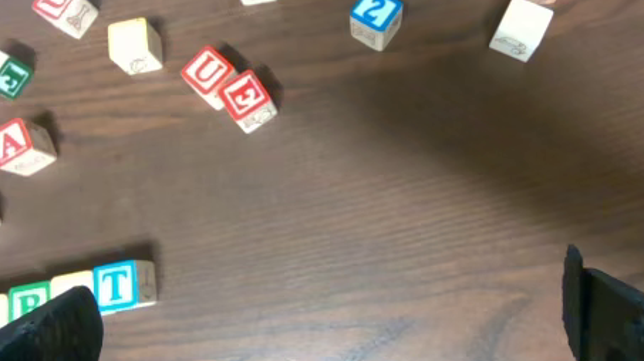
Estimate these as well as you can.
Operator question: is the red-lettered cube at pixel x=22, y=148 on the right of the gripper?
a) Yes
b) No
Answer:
b
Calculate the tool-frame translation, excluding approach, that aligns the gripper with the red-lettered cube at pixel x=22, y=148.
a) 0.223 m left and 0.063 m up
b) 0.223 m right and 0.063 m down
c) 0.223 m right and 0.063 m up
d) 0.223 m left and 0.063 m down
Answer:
d
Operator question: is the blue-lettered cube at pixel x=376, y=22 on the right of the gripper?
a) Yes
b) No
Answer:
a
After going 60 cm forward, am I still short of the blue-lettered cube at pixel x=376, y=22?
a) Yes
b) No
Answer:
b
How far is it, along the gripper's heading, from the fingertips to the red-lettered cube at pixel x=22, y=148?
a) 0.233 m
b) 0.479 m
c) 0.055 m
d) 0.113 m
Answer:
a
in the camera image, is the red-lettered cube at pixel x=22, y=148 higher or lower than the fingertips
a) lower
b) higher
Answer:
b
